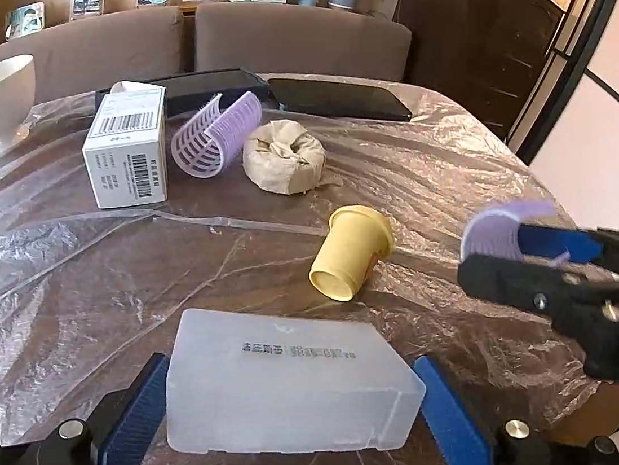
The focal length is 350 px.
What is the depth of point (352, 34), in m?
1.143
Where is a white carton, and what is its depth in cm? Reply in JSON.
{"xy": [125, 157], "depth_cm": 16.2}
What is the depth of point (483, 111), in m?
1.469
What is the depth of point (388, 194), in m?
0.231
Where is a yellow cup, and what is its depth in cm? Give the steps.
Location: (351, 255)
Edges: (335, 300), (370, 207)
Span in pixels = √((370 − 335)² + (300 − 207)²) = 99 px
Actual span ≈ 4.8 cm
Distance = focal length × actual span / span in pixels = 350 × 4.8 / 99 = 17.0 cm
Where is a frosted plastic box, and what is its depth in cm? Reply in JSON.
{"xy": [289, 388], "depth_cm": 8.7}
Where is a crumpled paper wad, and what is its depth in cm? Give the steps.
Location: (283, 157)
Edges: (242, 150), (325, 163)
Span in pixels = √((325 − 242)² + (163 − 150)²) = 84 px
Actual span ≈ 5.1 cm
Distance = focal length × actual span / span in pixels = 350 × 5.1 / 84 = 21.2 cm
